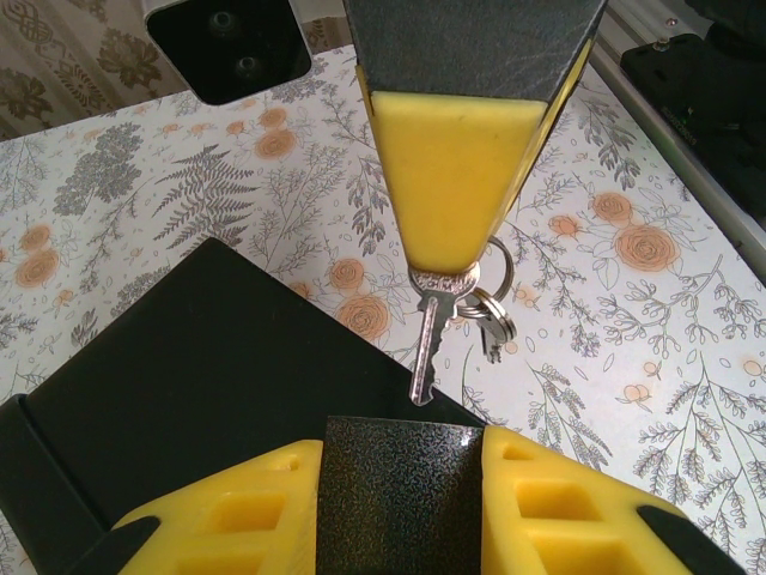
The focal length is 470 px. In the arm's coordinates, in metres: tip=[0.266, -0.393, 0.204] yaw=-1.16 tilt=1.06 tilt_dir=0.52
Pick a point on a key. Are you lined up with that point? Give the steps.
Key: at (427, 347)
Spot straight below the gripper: (396, 459)
Offset right in the picture: about 0.008 m
Offset up in the picture: about 0.021 m
Picture right, in the arm's axes = (cos(yaw), sin(yaw)) = (cos(-1.16), sin(-1.16)) = (0.399, -0.917)
Picture up, in the arm's axes = (-sin(yaw), cos(yaw)) = (0.917, 0.399)
Move = offset right * picture right + offset up * picture up = 0.008 * (0.399, -0.917) + 0.021 * (0.917, 0.399) = (0.022, 0.001) m
Goal = tip + move = (0.266, -0.393) + (0.022, 0.001) = (0.288, -0.392) m
Length of the move = sqrt(0.022^2 + 0.001^2) = 0.022 m
Lined up (within 0.02 m)? 0.022 >= 0.02, so no
